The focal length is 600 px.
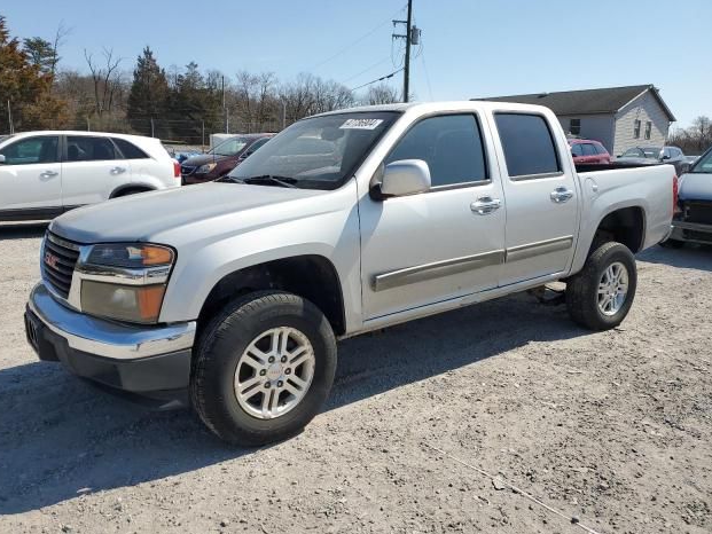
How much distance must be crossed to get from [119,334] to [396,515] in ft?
5.12

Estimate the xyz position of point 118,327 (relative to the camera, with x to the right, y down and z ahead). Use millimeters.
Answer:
(-1171, 297, 2965)

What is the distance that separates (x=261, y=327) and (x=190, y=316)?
0.37 m

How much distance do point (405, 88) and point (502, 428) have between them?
30.0m

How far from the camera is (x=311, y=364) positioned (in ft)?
11.2

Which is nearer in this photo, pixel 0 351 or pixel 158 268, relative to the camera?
pixel 158 268

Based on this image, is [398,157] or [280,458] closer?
[280,458]

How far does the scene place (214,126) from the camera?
38.1 m

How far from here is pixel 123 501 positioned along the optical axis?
285cm

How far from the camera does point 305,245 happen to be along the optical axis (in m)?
3.29

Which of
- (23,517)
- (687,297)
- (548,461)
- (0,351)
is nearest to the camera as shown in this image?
(23,517)

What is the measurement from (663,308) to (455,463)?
4.02 m

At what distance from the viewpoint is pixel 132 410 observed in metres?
3.74

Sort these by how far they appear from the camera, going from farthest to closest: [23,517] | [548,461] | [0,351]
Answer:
[0,351]
[548,461]
[23,517]

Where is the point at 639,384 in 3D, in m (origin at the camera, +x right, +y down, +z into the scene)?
(1.99, 0.83, 4.25)

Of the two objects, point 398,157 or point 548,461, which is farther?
point 398,157

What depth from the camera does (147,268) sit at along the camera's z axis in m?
2.88

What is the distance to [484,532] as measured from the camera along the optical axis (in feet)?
8.70

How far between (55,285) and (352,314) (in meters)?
1.69

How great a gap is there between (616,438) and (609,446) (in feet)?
0.41

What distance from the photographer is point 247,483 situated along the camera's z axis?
300 centimetres

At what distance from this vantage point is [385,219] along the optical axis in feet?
11.9

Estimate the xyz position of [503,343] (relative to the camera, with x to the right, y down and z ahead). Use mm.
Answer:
(1242, 640, 5068)
